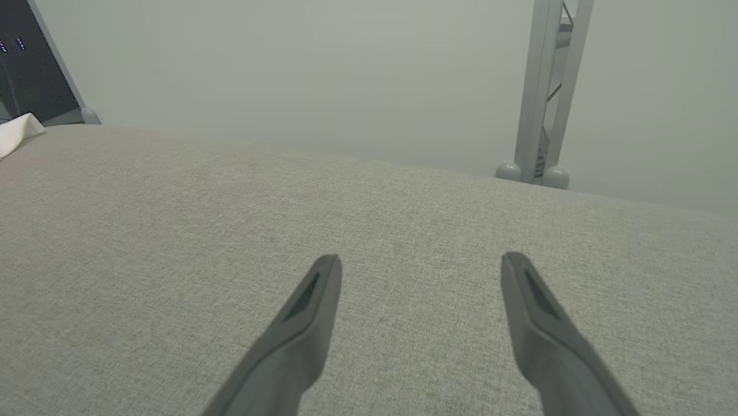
Which of pixel 661,384 and pixel 95,330 is at the front, depth-wise?
=> pixel 661,384
Which of pixel 436,189 and pixel 16,130 is at the front, depth-wise?
=> pixel 436,189
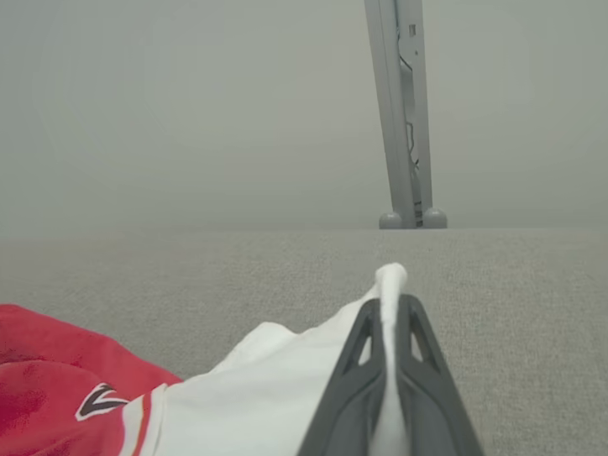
Which of pixel 240,102 and pixel 272,270 is at the front, depth-wise?
=> pixel 272,270
Which of pixel 43,162 and pixel 238,280 is at the front, depth-wise?
=> pixel 238,280
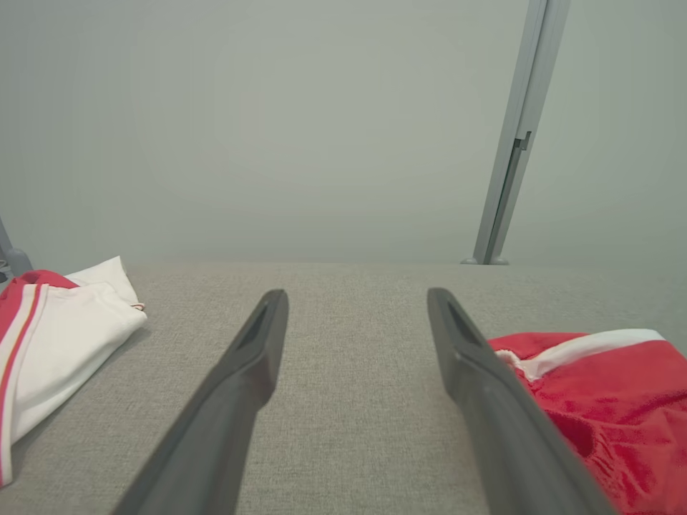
Which of pixel 161,405 and pixel 341,94 is at the front, depth-wise?
=> pixel 161,405
Which of pixel 617,231 and pixel 57,361 is at the front, depth-wise?
=> pixel 57,361
